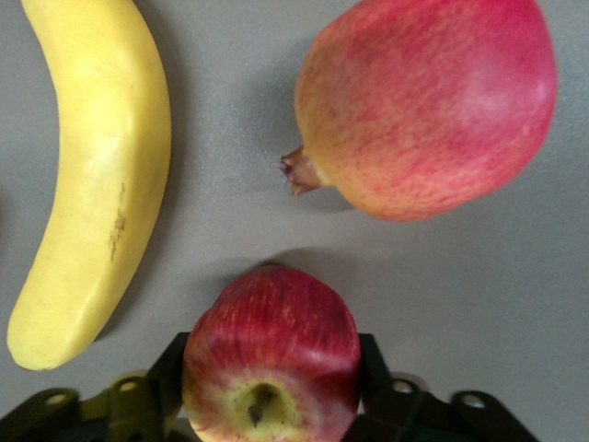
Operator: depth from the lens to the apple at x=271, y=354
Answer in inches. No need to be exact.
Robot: About 5 inches
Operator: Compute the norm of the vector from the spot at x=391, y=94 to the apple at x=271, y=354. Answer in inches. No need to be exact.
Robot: About 3 inches
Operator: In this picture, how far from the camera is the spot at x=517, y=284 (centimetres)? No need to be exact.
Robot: About 17 centimetres
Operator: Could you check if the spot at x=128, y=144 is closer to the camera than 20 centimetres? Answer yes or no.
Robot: Yes
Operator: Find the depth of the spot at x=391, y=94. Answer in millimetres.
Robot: About 88 millimetres
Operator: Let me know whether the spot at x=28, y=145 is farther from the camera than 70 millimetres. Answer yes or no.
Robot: Yes
